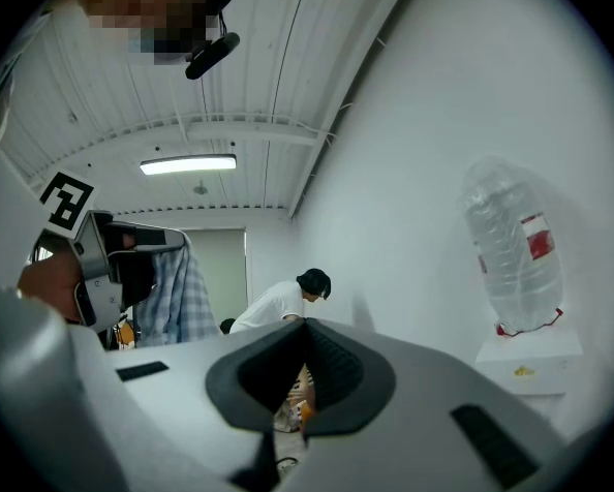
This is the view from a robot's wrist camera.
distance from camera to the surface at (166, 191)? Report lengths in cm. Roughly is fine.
The camera is 221 cm from the surface at (166, 191).
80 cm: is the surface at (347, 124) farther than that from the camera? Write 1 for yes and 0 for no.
1
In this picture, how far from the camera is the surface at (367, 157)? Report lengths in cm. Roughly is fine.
The depth is 115 cm.
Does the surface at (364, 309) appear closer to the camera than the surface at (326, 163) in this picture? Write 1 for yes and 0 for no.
1
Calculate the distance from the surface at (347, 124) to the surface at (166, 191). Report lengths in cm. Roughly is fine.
That's roughly 315 cm.
